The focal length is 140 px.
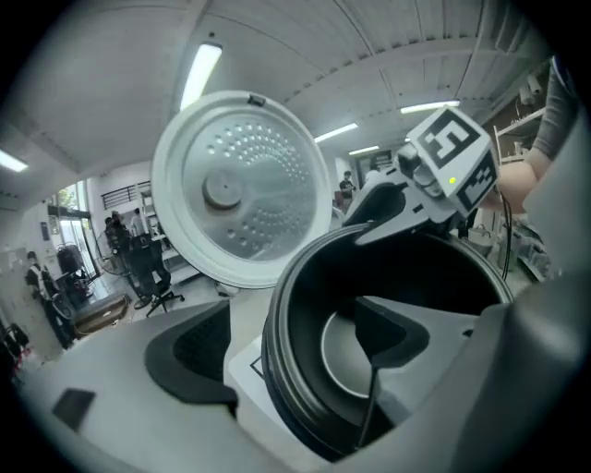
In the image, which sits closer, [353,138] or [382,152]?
[353,138]

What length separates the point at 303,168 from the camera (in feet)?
0.767

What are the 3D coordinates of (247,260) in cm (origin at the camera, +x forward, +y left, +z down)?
(15.8, 5.4, 3.1)

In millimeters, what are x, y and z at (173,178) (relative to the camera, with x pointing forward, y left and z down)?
(96, 107, -48)

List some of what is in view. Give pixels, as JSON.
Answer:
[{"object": "pot", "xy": [351, 356]}]

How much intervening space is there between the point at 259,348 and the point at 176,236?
326 millimetres

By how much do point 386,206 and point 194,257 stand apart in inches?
9.55

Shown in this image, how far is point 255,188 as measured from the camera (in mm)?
171

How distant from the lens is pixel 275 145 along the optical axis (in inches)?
7.50

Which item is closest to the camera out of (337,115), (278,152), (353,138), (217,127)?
(217,127)

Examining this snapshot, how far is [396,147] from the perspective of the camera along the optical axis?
4507 millimetres

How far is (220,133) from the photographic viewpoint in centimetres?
13.2

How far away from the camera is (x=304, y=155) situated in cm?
23.4

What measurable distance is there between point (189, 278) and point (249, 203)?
3.145 m

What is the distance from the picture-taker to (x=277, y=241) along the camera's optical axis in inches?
7.65

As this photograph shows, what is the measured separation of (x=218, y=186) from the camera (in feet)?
0.422

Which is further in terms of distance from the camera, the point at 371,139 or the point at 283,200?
the point at 371,139

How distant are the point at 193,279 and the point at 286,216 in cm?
301.3
